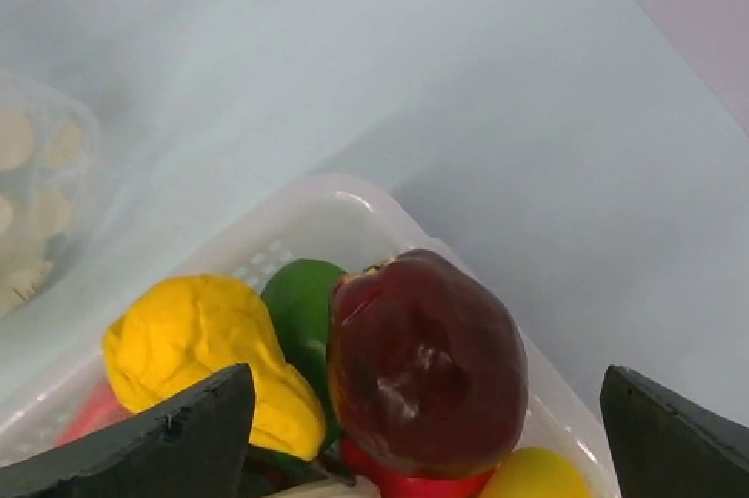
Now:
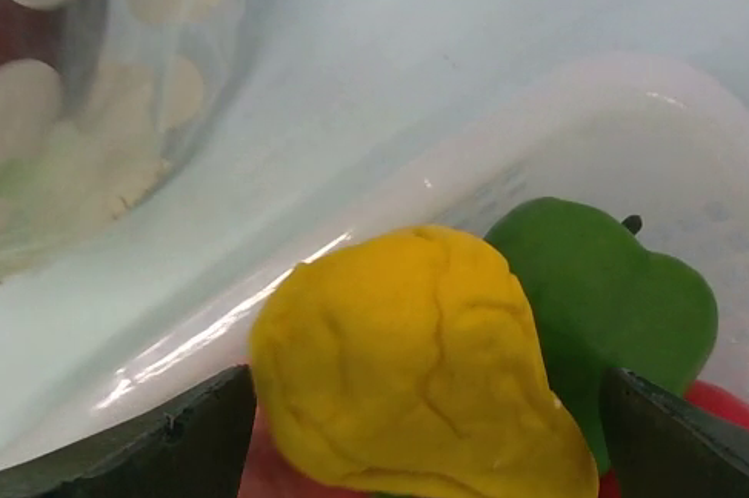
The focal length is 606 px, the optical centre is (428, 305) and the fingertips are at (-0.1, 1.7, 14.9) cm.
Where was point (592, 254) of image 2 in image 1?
[321, 286]
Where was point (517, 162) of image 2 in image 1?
[272, 236]
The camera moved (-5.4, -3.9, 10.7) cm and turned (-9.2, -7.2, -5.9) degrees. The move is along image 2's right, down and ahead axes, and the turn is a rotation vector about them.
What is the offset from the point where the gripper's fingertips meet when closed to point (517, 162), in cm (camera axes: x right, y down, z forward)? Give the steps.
In image 1: (272, 236)
Lens distortion: small
Without the rotation = (272, 236) rotated by (9.2, 7.2, 5.9) degrees = (360, 125)
Parallax in x = 360 − 517 = -157 px
Pixels from centre = 360 − 428 = -68 px
Depth = (focal length × move right − pixels from centre × move ahead) / parallax = (606 × (-5.4) − (-68) × 10.7) / (-157) = (-3272.4 − (-727.6)) / (-157) = -2544.8 / (-157) = 16.2 cm
Right of the camera = (x − centre x) × depth / focal length = (517 − 428) × 16.2 / 606 = 2.4 cm
Down from the camera = (y − centre y) × depth / focal length = (162 − 305) × 16.2 / 606 = -3.8 cm
Offset = (right, down, depth) − fingertips = (2.4, -3.8, 16.2) − (-0.1, 1.7, 14.9) = (2.5, -5.5, 1.3) cm
Would the fingertips close on that exact spot? no
